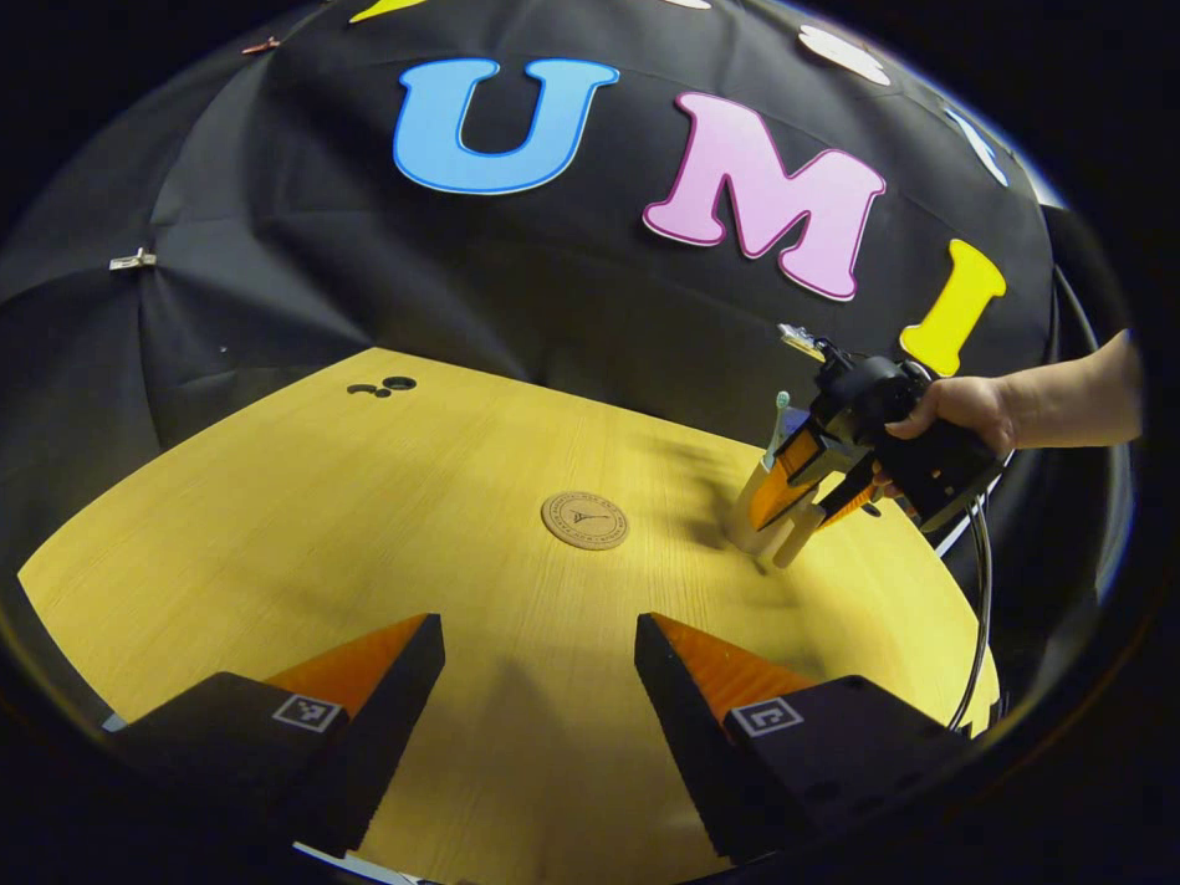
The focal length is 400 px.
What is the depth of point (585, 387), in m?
0.66
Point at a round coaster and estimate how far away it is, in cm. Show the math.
Position in the image: (585, 521)
Edges: (541, 506), (626, 534)
Apparent span = √((626 − 541)² + (534 − 506)²) = 89 px
Physical span ≈ 8.9 cm
Distance from the camera = focal length × physical span / apparent span = 400 × 8.9 / 89 = 40.0 cm
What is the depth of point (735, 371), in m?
0.58
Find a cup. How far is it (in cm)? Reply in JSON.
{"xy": [761, 527], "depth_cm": 33.4}
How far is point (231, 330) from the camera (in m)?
0.51
